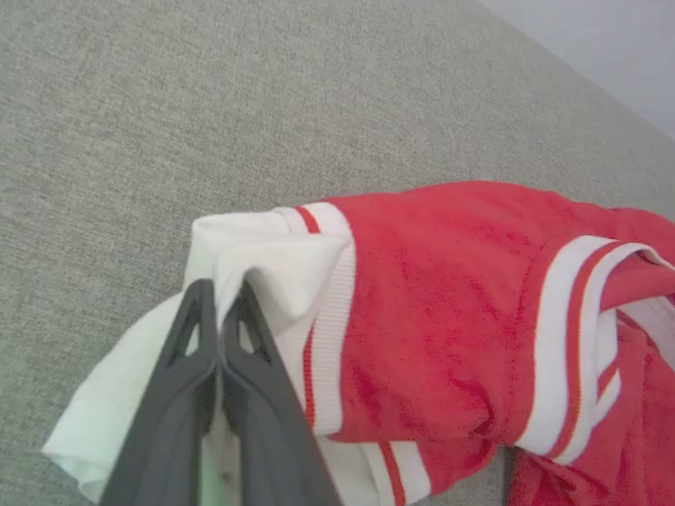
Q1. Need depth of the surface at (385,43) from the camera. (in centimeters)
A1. Looks like 24.2 centimeters.

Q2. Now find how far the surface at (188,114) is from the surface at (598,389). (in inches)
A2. Looks like 6.1 inches.

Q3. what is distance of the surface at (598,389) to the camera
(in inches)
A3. 6.4 inches, roughly.

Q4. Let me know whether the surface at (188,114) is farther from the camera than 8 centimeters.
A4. yes

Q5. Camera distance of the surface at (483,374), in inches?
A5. It's roughly 5.6 inches from the lens.

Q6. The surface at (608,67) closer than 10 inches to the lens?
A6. no

